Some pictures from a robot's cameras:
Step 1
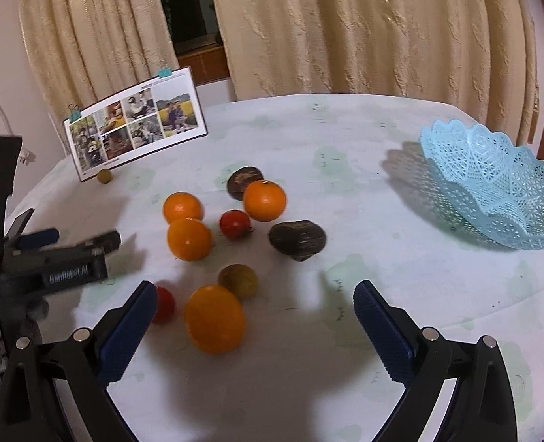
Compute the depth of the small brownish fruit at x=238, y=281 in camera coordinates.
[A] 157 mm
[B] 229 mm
[A] 157 mm
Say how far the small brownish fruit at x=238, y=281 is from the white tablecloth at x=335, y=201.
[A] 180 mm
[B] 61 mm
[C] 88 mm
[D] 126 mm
[D] 126 mm
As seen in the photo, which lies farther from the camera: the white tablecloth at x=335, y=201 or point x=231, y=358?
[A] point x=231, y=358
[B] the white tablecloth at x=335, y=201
[B] the white tablecloth at x=335, y=201
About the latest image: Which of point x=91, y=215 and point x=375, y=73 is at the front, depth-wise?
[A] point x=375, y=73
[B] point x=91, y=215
[B] point x=91, y=215
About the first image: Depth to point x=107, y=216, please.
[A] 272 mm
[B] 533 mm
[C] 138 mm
[A] 272 mm
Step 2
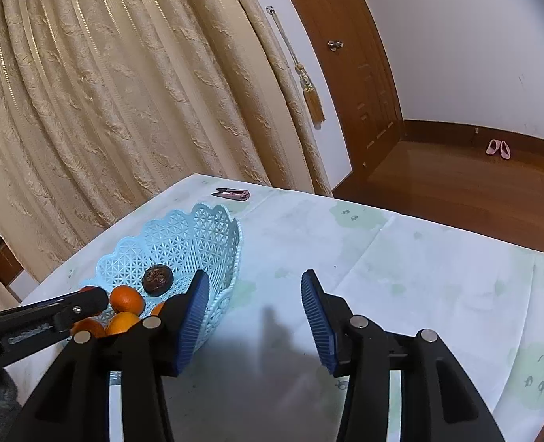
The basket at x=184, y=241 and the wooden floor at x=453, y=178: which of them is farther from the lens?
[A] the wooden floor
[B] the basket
[A] the wooden floor
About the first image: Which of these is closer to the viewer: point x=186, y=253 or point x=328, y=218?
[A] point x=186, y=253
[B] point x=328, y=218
[A] point x=186, y=253
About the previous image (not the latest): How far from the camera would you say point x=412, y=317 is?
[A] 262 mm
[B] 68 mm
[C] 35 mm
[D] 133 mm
[D] 133 mm
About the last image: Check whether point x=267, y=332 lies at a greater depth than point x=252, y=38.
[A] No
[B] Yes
[A] No
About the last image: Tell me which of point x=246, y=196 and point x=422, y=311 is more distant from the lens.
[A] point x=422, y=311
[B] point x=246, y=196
[B] point x=246, y=196
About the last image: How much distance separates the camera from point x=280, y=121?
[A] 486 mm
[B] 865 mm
[B] 865 mm
